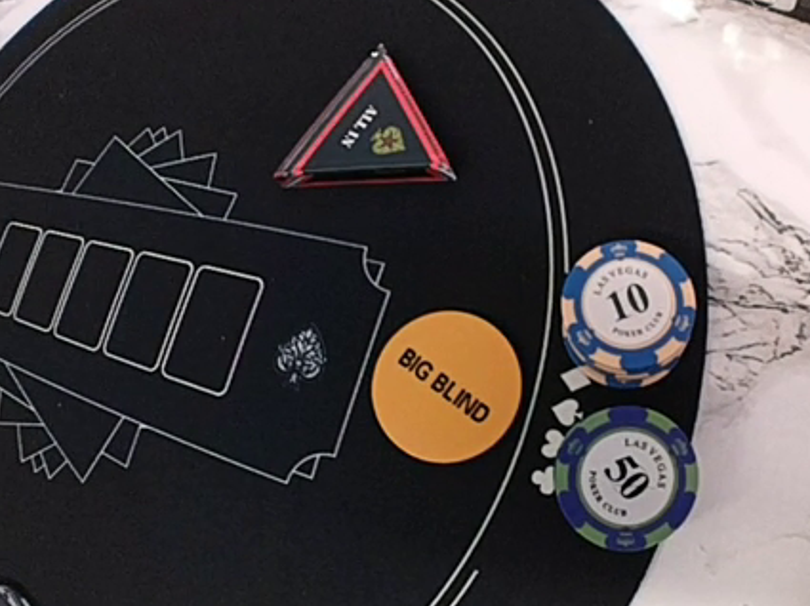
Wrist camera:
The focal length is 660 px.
Need depth of the orange BIG BLIND button from the camera. In centimetres, please. -> 20.9 cm
Can I get the width of the orange BIG BLIND button? In centimetres, please. -> 4.9 cm
What's the distance to the red-edged triangle from the camera position? In centimetres, please. -> 23.4 cm
